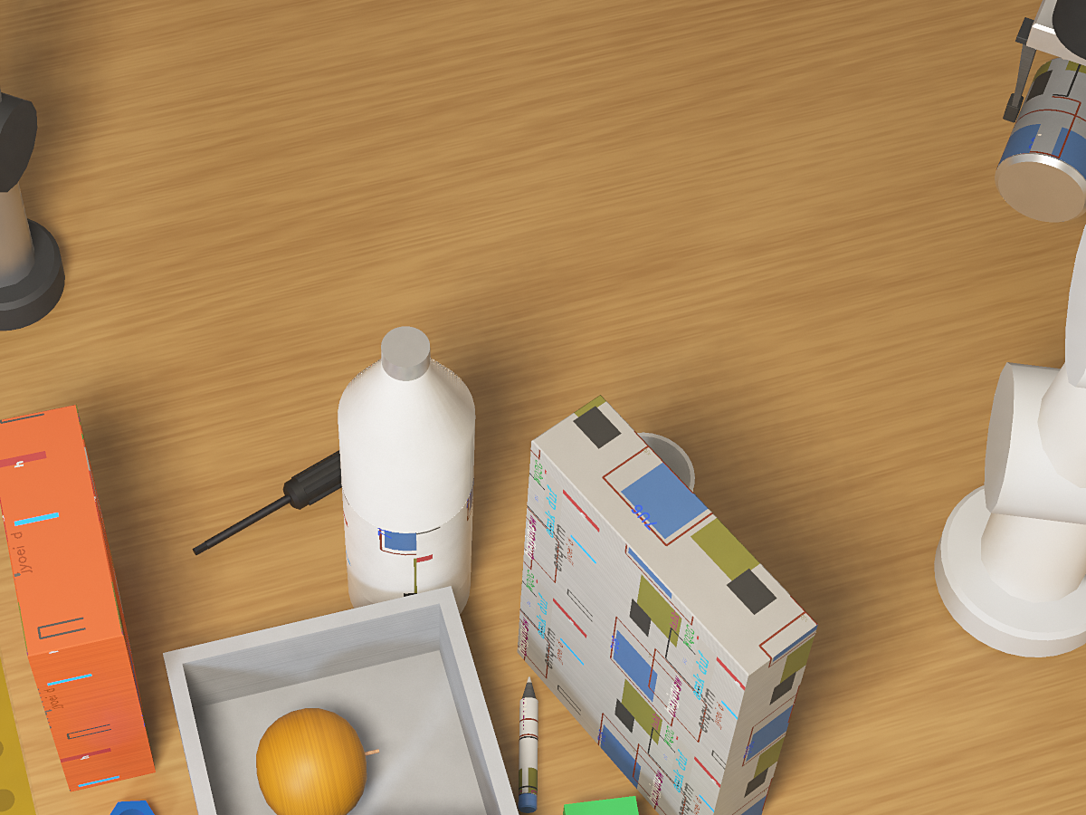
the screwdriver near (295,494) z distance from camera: 178 cm
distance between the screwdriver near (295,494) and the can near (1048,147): 61 cm
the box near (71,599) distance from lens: 152 cm
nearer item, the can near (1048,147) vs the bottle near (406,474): the bottle
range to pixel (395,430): 153 cm
